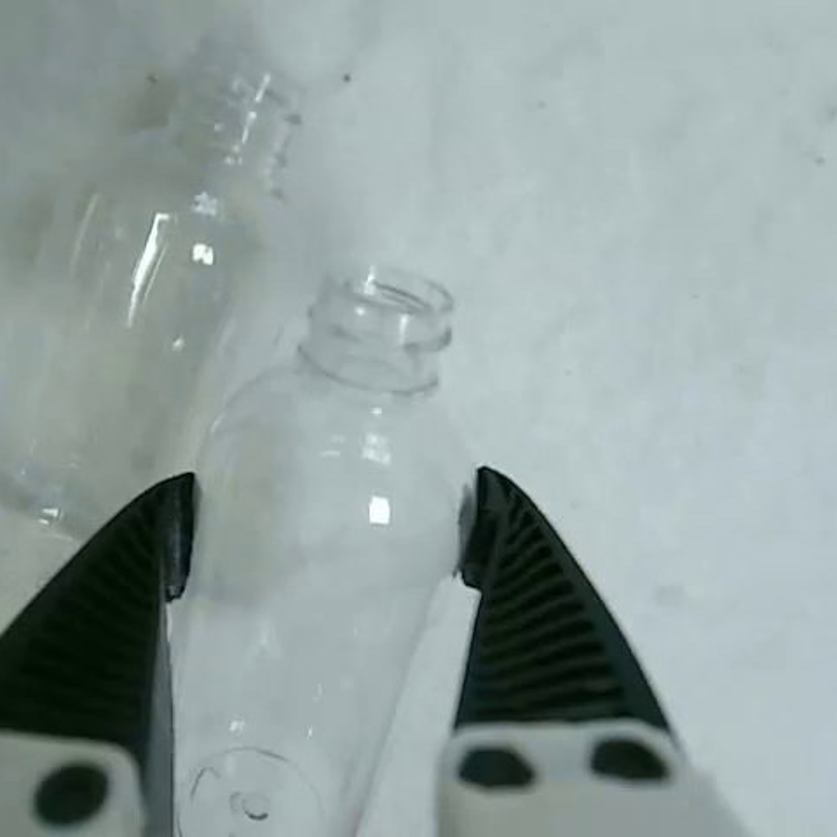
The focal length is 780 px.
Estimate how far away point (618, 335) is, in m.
0.177
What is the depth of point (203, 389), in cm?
17.5
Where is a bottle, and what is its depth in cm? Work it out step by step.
Location: (135, 288)
Edges: (21, 313), (196, 385)
Span in the image = √((196 − 21)² + (385 − 313)²) = 189 px
Real span ≈ 3.9 cm
Distance from the camera = focal length × real span ÷ span in the image = 780 × 3.9 ÷ 189 = 16.1 cm
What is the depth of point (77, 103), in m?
0.151
